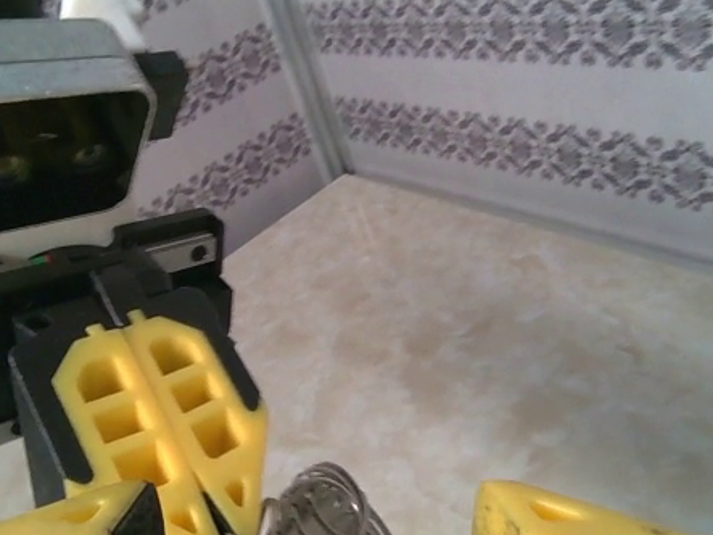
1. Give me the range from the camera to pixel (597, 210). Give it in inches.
around 26.5 inches
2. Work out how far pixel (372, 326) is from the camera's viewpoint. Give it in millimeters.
around 649 millimeters
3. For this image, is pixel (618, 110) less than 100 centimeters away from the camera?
yes
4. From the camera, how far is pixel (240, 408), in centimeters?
around 15.4 centimeters
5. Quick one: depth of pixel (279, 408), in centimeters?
around 59.3 centimeters
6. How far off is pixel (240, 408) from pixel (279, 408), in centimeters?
around 45.2 centimeters
